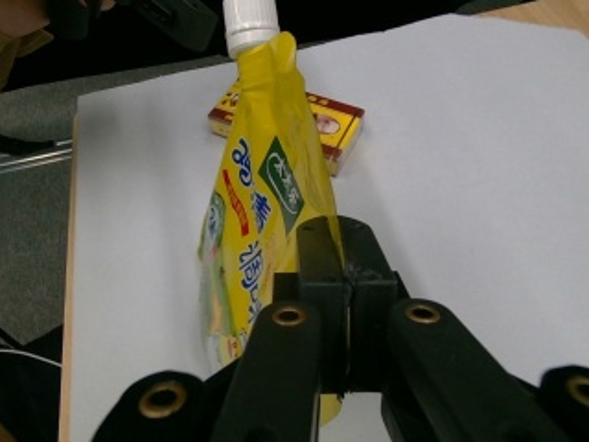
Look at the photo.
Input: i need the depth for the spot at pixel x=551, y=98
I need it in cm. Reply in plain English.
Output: I'd estimate 35.6 centimeters.
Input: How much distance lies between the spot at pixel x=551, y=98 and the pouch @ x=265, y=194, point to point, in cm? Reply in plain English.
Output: Just about 34.2 centimeters.
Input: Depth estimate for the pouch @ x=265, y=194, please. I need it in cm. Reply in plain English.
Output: Depth: 13.4 centimeters.
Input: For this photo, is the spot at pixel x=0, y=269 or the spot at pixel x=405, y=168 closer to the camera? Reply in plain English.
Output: Going with the spot at pixel x=405, y=168.
